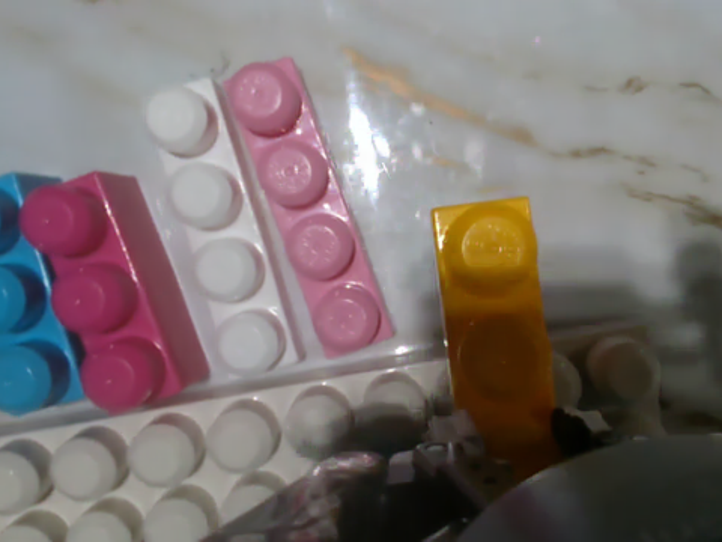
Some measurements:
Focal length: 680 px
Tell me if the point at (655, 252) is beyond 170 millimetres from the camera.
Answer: yes
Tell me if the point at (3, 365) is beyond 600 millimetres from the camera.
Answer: no
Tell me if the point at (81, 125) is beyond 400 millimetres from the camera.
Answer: no
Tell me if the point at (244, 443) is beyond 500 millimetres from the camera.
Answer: no
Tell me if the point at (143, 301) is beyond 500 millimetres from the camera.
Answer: no
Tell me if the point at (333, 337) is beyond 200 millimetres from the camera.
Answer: yes
